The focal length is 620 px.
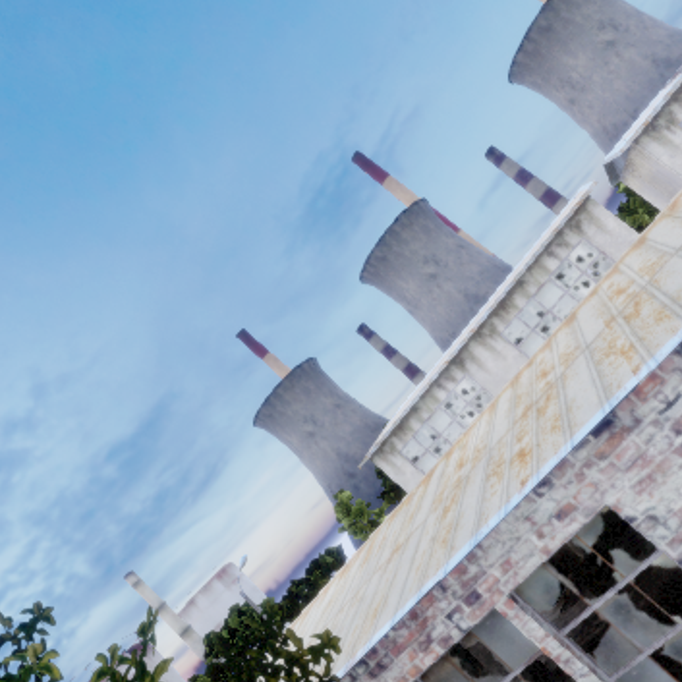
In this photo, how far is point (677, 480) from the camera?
6.54m

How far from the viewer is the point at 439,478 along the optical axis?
40.2 feet

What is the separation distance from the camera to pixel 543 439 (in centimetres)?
784

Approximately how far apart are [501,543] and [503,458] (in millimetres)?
1791

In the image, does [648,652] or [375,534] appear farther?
[375,534]

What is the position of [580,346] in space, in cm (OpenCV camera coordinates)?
(379, 13, 968)

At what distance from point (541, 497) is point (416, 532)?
3.93m

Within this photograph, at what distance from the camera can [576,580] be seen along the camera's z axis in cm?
1762

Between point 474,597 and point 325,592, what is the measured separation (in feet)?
26.5

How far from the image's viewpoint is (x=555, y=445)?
23.8 ft

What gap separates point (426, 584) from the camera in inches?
309

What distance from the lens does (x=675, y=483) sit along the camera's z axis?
6.55m

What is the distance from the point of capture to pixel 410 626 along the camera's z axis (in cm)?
798

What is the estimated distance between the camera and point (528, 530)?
7.22 meters

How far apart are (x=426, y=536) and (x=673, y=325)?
5.05 m

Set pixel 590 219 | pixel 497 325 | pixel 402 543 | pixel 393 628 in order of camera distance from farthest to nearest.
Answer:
pixel 497 325 → pixel 590 219 → pixel 402 543 → pixel 393 628

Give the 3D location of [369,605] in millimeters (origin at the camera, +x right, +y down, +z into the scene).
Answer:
(493, 4322, 9723)

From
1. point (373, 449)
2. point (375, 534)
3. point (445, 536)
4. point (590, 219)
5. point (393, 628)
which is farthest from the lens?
point (373, 449)

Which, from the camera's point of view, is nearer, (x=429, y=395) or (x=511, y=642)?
(x=511, y=642)

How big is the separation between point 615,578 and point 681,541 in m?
11.0

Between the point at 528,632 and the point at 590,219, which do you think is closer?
the point at 528,632

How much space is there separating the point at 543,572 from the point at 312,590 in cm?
4476

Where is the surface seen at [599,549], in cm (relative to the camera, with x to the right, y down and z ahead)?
(751, 607, 1732)
